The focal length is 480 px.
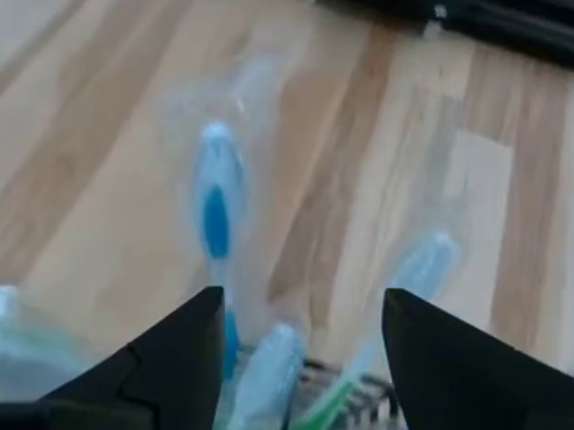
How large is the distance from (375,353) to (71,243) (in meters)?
0.189

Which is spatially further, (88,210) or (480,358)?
(88,210)

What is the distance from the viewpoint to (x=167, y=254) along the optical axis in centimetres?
28.5

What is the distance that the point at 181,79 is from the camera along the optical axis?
0.355 metres

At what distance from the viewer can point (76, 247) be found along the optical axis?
278 millimetres

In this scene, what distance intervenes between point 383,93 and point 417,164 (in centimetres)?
6.8

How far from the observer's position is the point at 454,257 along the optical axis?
0.313m

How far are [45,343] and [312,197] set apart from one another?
18.3cm

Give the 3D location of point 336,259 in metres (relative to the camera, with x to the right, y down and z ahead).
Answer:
(0.030, 0.028, 0.300)

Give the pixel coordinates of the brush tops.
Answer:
(267, 379)

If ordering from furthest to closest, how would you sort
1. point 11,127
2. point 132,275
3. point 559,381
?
point 11,127
point 132,275
point 559,381

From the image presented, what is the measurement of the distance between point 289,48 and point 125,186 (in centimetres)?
17.7

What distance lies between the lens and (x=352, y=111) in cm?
36.2

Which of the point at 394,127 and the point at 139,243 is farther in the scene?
the point at 394,127

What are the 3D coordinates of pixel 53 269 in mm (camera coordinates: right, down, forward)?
(-136, 32, 270)

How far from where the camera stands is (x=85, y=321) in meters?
0.258

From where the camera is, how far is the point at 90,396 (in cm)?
5.9

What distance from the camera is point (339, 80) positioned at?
0.377m
